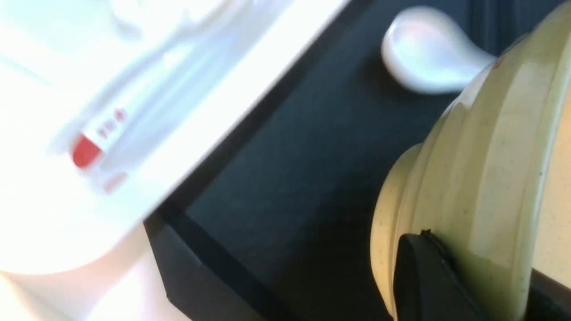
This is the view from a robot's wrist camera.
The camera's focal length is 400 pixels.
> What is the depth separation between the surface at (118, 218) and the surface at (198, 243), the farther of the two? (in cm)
by 8.3 cm
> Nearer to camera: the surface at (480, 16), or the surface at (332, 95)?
The surface at (332, 95), by the look of it.
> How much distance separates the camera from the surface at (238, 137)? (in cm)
It's about 28.3 cm away.
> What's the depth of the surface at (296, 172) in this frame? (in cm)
It's 29.6 cm away.
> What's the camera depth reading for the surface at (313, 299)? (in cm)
29.2 cm from the camera.
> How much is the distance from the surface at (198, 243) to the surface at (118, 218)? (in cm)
Close to 8.9 cm.
